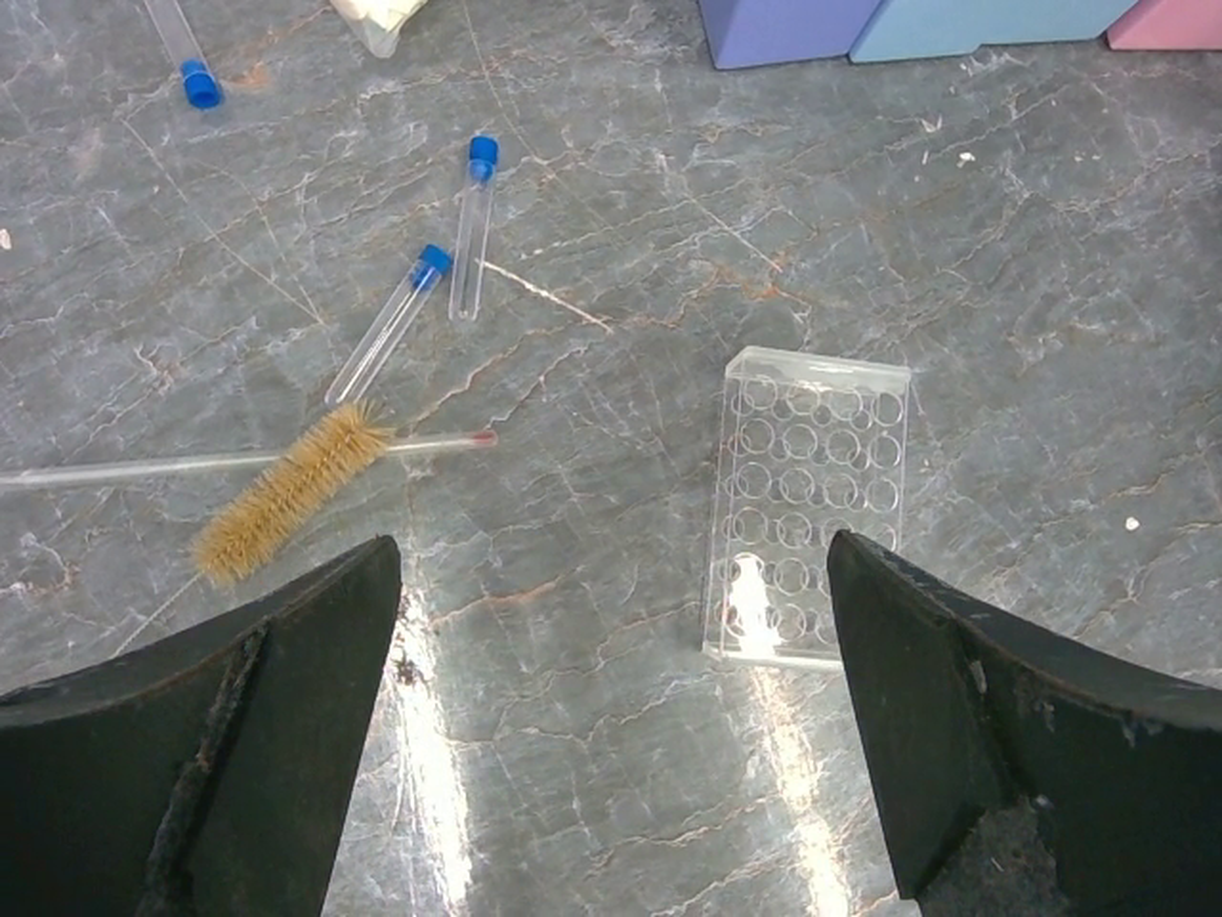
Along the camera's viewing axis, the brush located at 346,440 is 30 cm out.
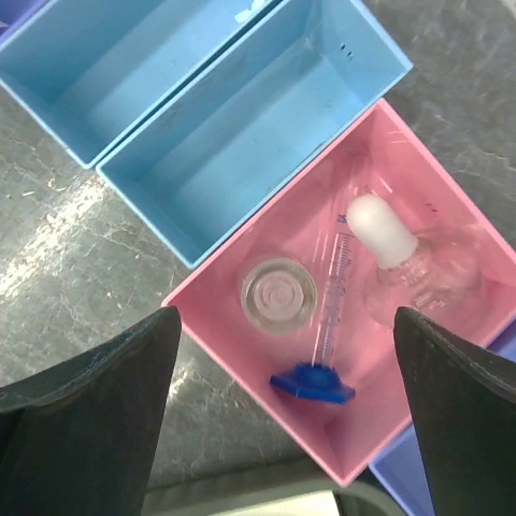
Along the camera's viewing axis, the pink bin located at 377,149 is 28 cm out.
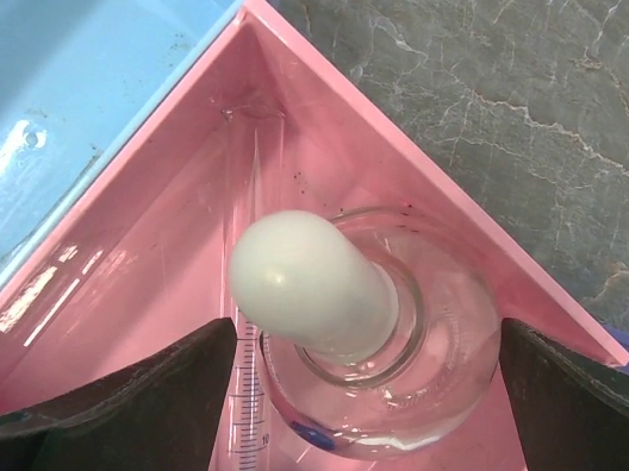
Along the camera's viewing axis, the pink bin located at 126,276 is 17 cm out.
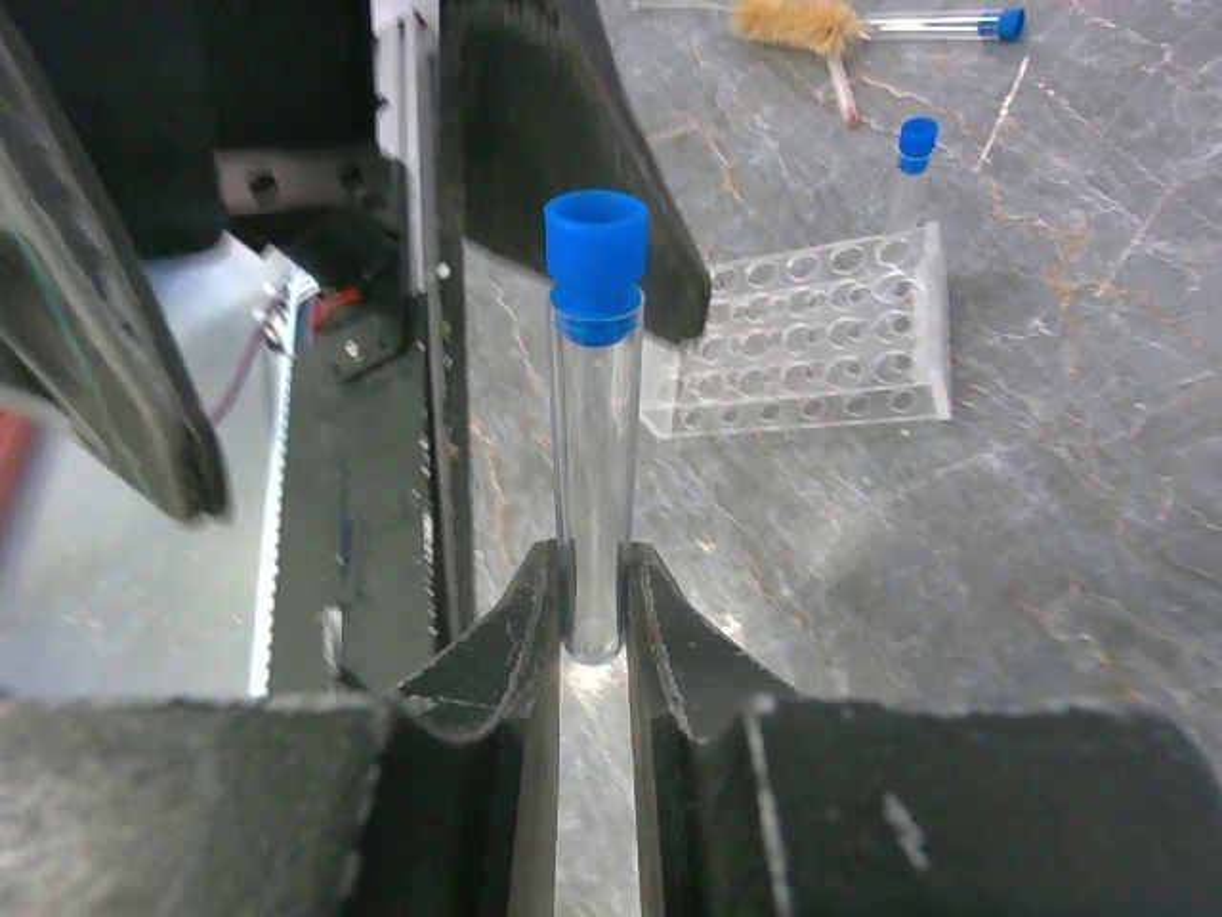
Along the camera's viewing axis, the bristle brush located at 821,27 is 40 cm out.
